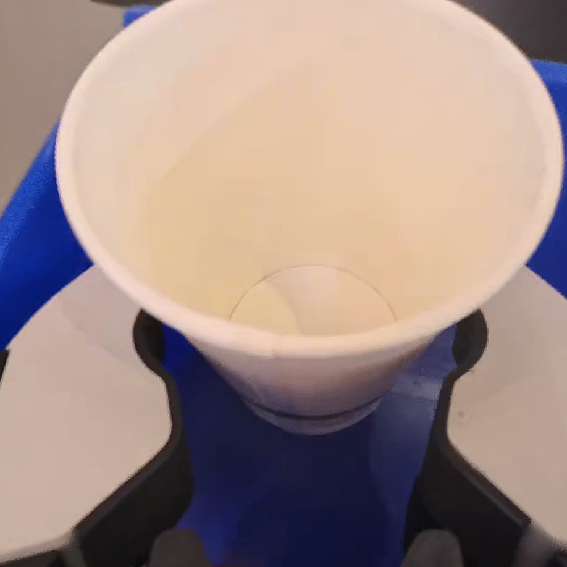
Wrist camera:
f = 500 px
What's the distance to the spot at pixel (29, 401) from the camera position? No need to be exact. 8 centimeters.
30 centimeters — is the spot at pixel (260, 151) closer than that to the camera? Yes.
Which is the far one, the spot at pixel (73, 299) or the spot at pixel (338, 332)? The spot at pixel (338, 332).
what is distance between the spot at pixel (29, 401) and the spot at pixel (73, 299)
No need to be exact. 3 centimeters.
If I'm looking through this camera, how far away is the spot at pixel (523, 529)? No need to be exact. 6 centimeters.
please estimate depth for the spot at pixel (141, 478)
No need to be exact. 7 centimeters.
